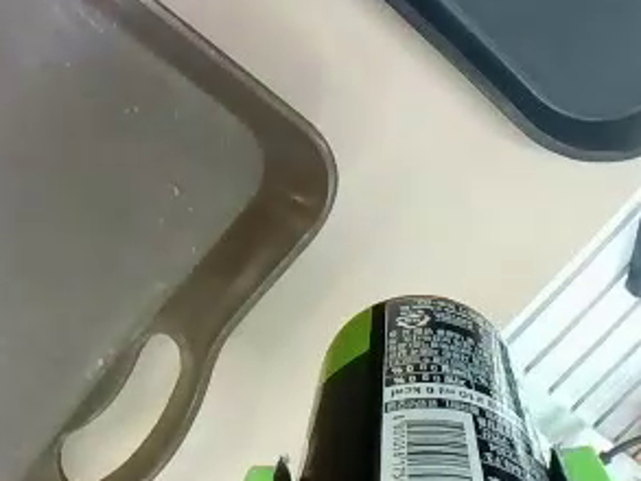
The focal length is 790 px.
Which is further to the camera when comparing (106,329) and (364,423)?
(106,329)

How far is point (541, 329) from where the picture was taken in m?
0.530

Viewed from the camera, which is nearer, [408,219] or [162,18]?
[162,18]

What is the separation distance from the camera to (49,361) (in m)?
0.312

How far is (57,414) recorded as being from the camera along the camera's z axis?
0.323 meters

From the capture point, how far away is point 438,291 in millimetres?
331

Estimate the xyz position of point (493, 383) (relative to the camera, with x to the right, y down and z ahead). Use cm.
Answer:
(3.3, 2.7, 14.5)

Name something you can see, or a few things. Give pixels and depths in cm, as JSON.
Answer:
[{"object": "gripped can", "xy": [436, 418], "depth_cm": 12.8}]

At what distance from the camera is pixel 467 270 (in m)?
0.329

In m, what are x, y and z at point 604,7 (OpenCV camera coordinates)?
(0.110, -0.093, 0.287)

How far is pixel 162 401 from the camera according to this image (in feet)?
1.052

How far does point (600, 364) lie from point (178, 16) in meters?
0.423

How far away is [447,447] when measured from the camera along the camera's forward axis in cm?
12.0

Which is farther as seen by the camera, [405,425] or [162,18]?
[162,18]

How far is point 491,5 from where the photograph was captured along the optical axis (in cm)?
27.9

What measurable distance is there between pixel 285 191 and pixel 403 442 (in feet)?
0.582

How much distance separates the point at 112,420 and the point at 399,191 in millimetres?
155

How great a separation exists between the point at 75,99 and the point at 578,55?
0.191 metres
